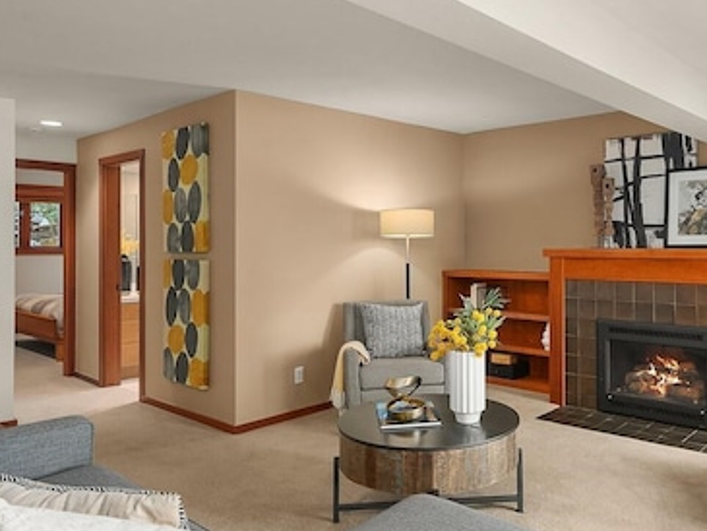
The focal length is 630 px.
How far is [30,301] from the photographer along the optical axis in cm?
795

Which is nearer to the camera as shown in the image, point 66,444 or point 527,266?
point 66,444

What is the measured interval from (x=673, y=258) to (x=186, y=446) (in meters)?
3.54

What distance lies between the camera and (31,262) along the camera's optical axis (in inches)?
371

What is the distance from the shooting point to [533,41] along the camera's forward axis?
7.51 feet

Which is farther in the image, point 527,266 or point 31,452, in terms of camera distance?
point 527,266

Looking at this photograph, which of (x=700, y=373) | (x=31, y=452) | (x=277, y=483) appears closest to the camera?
(x=31, y=452)

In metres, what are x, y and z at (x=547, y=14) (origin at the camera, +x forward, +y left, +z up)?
(2.31, -0.73, 0.94)

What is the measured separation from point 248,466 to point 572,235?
3242 mm

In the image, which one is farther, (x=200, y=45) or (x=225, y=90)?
(x=225, y=90)

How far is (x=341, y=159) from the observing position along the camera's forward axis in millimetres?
5166

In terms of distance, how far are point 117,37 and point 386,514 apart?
2.76 m

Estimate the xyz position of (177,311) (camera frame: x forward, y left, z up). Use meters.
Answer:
(5.08, 1.30, -0.35)

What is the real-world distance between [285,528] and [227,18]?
236cm

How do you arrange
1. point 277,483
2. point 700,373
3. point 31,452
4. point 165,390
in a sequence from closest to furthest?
point 31,452 < point 277,483 < point 700,373 < point 165,390

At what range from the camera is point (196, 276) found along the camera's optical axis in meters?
4.84

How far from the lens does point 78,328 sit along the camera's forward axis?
22.0ft

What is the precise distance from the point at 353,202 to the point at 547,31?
10.0 feet

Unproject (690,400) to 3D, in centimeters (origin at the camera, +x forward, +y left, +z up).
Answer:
(414, -238, -95)

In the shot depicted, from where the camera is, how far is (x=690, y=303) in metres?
4.11

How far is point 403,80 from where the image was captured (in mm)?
4151

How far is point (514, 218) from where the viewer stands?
5.76m

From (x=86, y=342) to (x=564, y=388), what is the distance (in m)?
4.57
